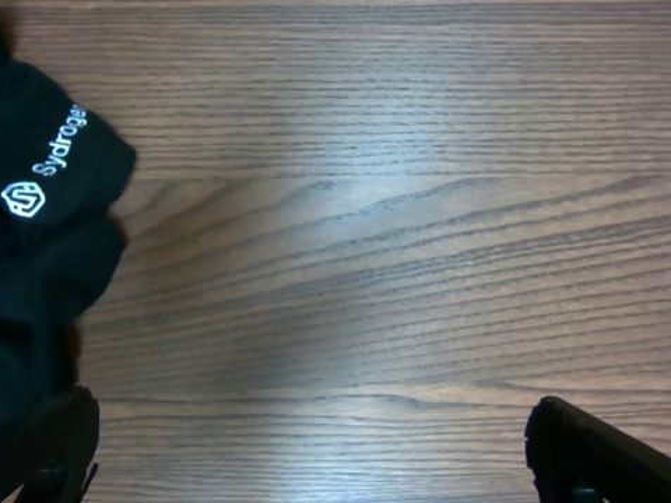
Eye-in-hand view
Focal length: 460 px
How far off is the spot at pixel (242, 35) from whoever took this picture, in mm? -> approximately 236mm
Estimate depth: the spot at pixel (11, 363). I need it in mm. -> approximately 218mm
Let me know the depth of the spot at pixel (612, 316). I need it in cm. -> approximately 27.5cm
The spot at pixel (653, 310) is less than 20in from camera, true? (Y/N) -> Y
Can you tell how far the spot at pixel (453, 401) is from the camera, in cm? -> approximately 27.2cm
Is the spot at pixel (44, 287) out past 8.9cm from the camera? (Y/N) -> Y
